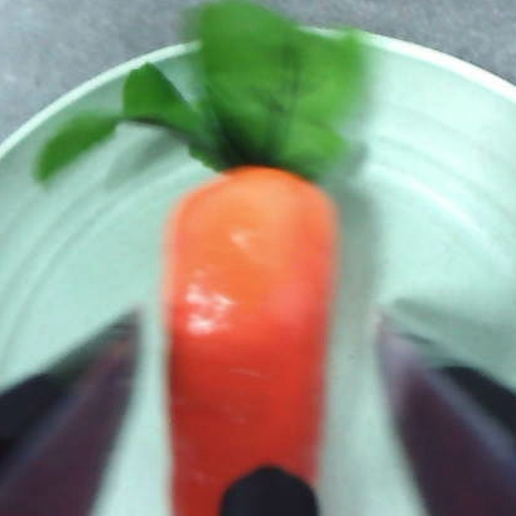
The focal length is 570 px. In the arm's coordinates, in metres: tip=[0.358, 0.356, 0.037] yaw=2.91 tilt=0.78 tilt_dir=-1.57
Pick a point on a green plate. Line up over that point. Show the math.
Green plate: at (497, 235)
Spot straight below the gripper: (259, 321)
Offset right in the picture ≈ 0.059 m
Offset up in the picture ≈ 0.022 m
Picture right, in the arm's axes = (cos(yaw), sin(yaw)) = (cos(2.91), sin(2.91)) = (-0.973, 0.230)
Picture up, in the arm's axes = (-sin(yaw), cos(yaw)) = (-0.230, -0.973)
Move = offset right × picture right + offset up × picture up = 0.059 × (-0.973, 0.230) + 0.022 × (-0.230, -0.973) = (-0.062, -0.008) m
Goal = tip + move = (0.358, 0.356) + (-0.062, -0.008) = (0.296, 0.348) m
Length of the move = √((-0.062)² + (-0.008)²) = 0.063 m
Lined up before the move (within 0.02 m)? 0.063 ≥ 0.02, so no
